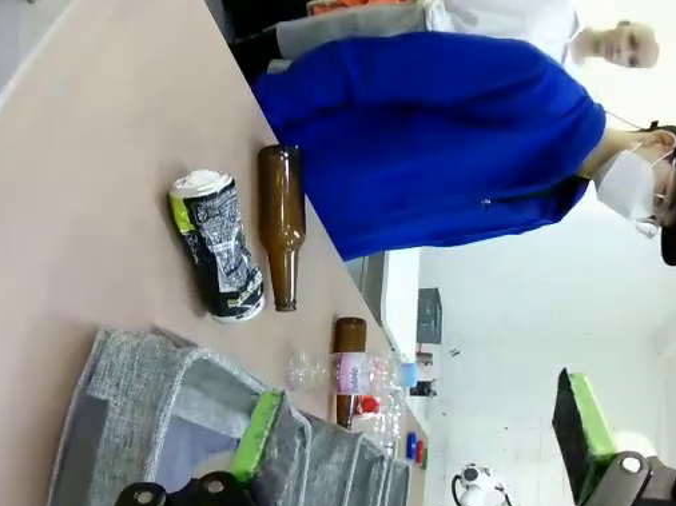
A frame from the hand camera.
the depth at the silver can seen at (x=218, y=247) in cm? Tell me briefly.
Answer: The camera is 40.3 cm from the silver can seen at (x=218, y=247).
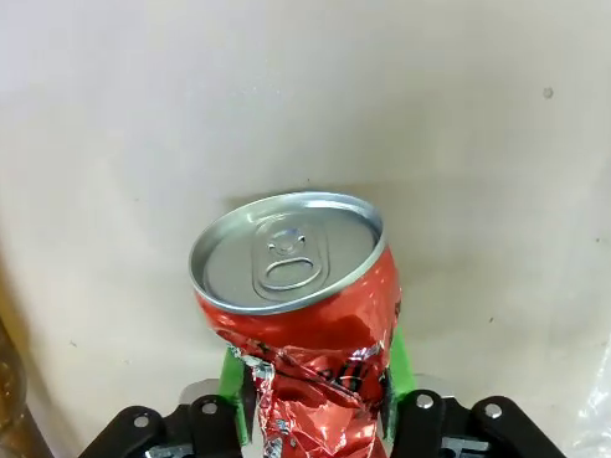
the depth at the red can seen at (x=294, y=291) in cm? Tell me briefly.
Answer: The camera is 11.2 cm from the red can seen at (x=294, y=291).
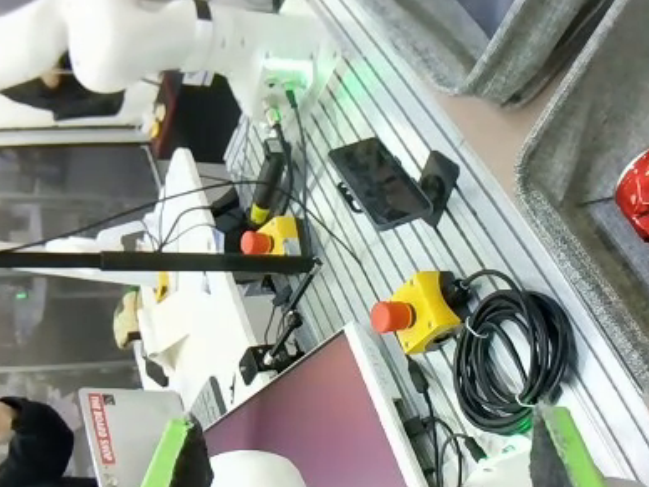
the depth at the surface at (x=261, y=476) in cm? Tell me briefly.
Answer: The camera is 40.8 cm from the surface at (x=261, y=476).
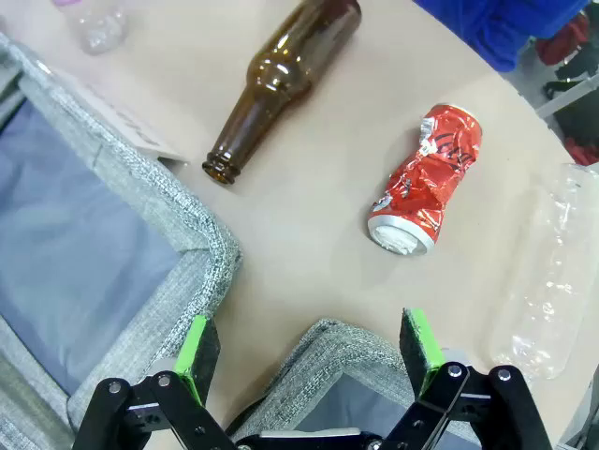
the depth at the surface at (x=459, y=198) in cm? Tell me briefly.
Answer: The camera is 29.3 cm from the surface at (x=459, y=198).
